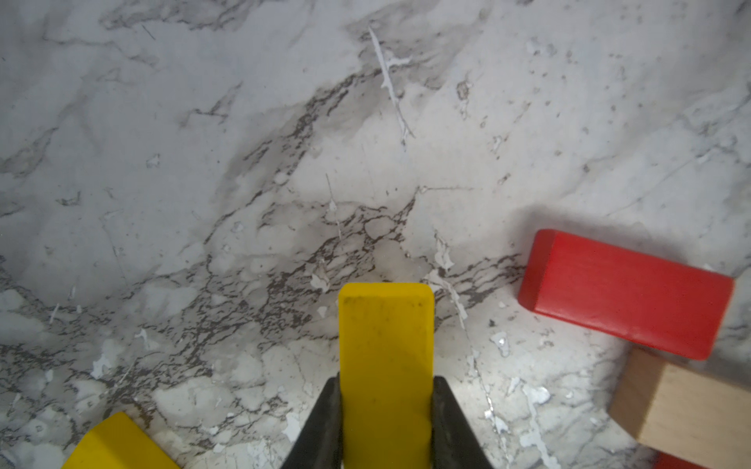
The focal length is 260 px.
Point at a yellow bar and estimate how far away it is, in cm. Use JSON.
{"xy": [384, 311], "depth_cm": 7.9}
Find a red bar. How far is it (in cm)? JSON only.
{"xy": [645, 298], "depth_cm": 9.3}
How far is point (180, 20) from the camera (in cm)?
12.0
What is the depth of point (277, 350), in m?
0.123
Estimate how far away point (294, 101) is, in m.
0.117
